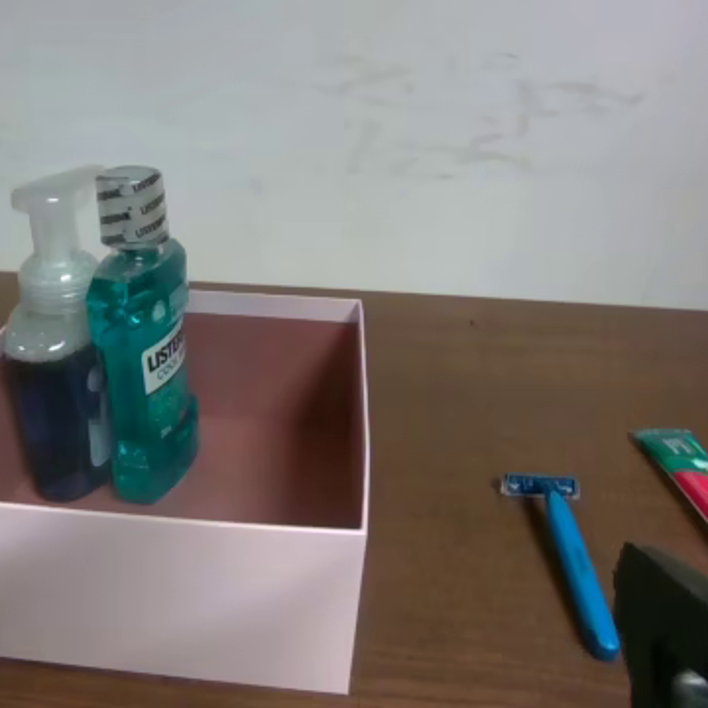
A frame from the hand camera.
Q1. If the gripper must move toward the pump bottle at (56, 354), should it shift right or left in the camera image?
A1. left

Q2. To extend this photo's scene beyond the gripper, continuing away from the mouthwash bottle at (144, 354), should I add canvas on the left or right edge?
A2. right

